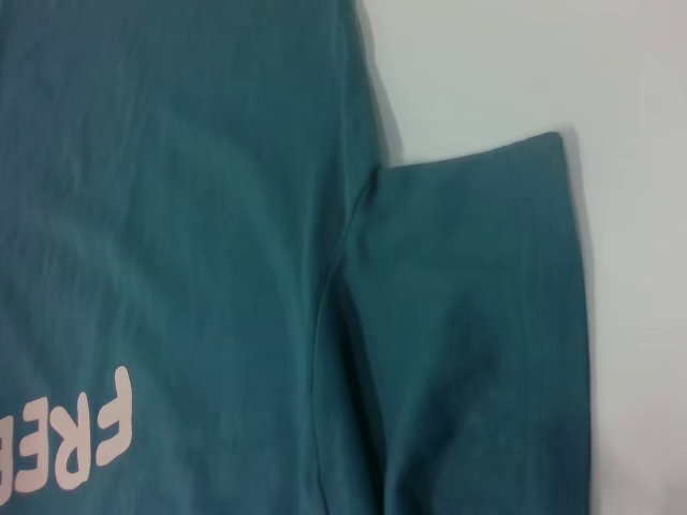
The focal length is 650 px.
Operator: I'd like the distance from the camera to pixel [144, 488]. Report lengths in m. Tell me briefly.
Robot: Looks like 0.322 m.
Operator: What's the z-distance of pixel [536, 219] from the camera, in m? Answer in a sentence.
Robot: It's 0.238 m away.
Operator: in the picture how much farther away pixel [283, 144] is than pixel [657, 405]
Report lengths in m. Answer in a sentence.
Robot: That's about 0.126 m.
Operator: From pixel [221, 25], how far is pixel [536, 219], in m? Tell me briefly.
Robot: Around 0.242 m.
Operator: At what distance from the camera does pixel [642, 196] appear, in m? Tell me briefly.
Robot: 0.220 m or so.
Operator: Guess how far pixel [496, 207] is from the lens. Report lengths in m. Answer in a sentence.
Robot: It's about 0.249 m away.
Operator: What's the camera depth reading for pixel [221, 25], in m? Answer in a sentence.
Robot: It's about 0.387 m away.
